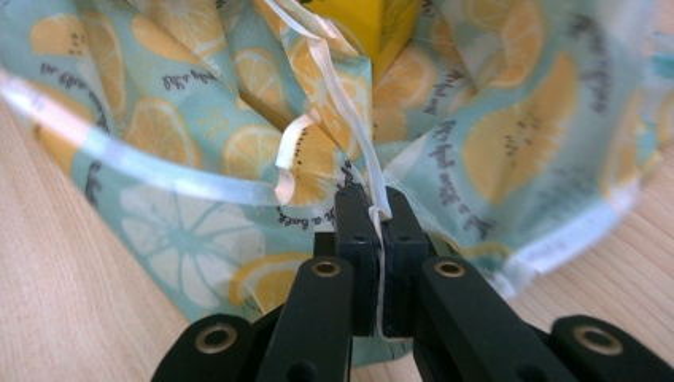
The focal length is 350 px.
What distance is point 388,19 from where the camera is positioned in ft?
0.460

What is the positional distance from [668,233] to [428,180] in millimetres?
108

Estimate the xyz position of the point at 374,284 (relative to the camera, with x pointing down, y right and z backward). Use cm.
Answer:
(2.2, 0.9, -8.1)

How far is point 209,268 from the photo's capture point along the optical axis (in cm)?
12.4

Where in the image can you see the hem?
(372, 169)

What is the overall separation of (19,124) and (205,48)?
106mm

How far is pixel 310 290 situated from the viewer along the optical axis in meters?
0.064

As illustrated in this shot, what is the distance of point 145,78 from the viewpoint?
155 mm

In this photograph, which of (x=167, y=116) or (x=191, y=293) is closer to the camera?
(x=191, y=293)

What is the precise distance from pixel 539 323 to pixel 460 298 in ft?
0.324

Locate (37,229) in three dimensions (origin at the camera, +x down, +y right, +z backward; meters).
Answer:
(0.018, -0.136, -0.155)

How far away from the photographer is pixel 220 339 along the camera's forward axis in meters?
0.058

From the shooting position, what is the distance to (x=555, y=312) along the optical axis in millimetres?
135

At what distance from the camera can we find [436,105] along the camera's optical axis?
0.543ft

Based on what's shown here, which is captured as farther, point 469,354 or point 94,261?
point 94,261

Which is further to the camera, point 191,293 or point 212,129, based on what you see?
point 212,129

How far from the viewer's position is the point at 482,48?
154 mm
